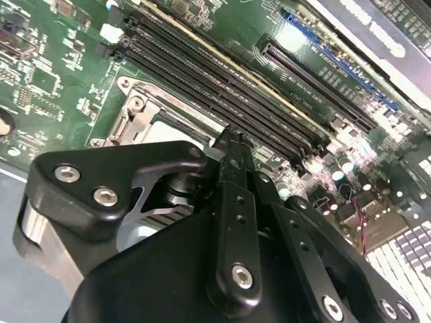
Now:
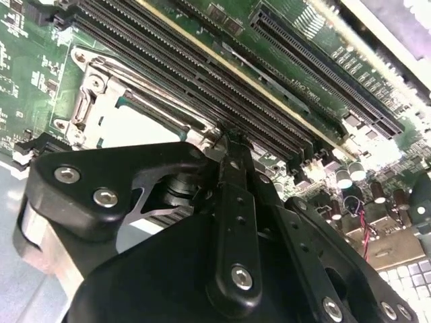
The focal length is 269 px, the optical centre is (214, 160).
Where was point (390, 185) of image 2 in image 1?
[373, 175]
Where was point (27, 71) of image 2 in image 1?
[75, 98]
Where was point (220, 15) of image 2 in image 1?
[237, 48]
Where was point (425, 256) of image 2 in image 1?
[408, 228]
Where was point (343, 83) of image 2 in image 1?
[330, 92]
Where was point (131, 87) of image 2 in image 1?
[165, 106]
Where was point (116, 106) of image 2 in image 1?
[151, 122]
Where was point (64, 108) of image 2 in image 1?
[102, 128]
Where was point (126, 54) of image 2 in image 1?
[164, 78]
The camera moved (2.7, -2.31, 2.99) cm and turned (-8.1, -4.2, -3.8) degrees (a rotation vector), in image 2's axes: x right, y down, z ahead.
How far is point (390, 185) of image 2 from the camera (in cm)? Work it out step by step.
Same point in image 1: (373, 175)
Lens distortion: small
Without the rotation = (373, 175) rotated by (8.1, 4.2, 3.8) degrees = (401, 148)
Disparity in y = 148 - 185 = -37 px
Pixels from centre = 148 - 160 = -12 px
Depth = (focal length * move down - pixels from centre * move ahead) / disparity = (269 * (-2.31) - (-12) * 2.99) / (-37) = (-621.39 - (-35.88)) / (-37) = -585.51 / (-37) = 15.8 cm
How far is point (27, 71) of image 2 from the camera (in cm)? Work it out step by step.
Same point in image 1: (75, 98)
Lens distortion: small
Without the rotation = (75, 98) rotated by (8.1, 4.2, 3.8) degrees = (99, 51)
Disparity in x = 99 - 27 = 72 px
Pixels from centre = 99 - 214 = -115 px
Depth = (focal length * move right - pixels from centre * move ahead) / disparity = (269 * 2.7 - (-115) * 2.99) / 72 = (726.3 - (-343.85)) / 72 = 1070.15 / 72 = 14.9 cm
